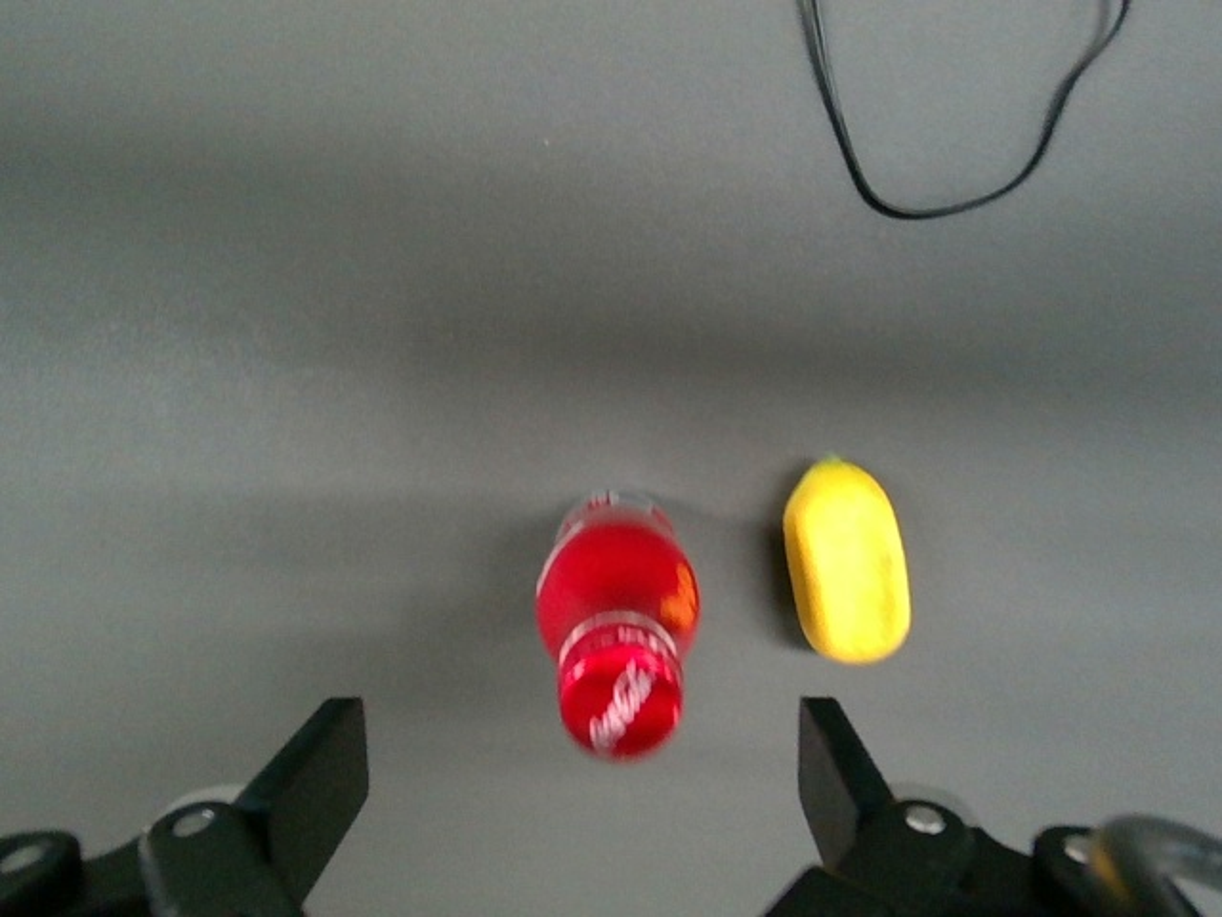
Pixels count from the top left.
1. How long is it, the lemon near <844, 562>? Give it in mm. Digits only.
87
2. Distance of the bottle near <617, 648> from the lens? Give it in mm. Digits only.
162
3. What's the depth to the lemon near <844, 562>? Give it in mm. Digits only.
295
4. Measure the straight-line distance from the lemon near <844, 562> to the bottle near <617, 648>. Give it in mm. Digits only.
161
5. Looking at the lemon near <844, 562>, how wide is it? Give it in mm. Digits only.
46
